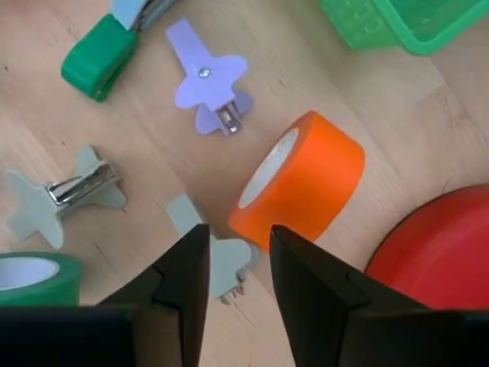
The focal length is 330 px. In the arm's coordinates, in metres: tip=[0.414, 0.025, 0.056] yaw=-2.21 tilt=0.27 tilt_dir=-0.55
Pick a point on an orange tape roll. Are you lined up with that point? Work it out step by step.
Orange tape roll: pixel (303, 182)
Where the gripper would land: (240, 226)
Gap right in the image ≈ 0.022 m
Gap up in the image ≈ 0.019 m
Image right, in the arm's axes = (cos(yaw), sin(yaw)) = (cos(-2.21), sin(-2.21)) = (-0.597, -0.803)
Image up, in the arm's axes = (-sin(yaw), cos(yaw)) = (0.803, -0.597)
Move = gap right × image right + gap up × image up = 0.022 × (-0.597, -0.803) + 0.019 × (0.803, -0.597) = (0.002, -0.029) m
Goal = tip + move = (0.414, 0.025) + (0.002, -0.029) = (0.416, -0.004) m
Length of the move = √(0.002² + (-0.029)²) = 0.029 m
Lined up (within 0.02 m)? 0.029 ≥ 0.02, so no
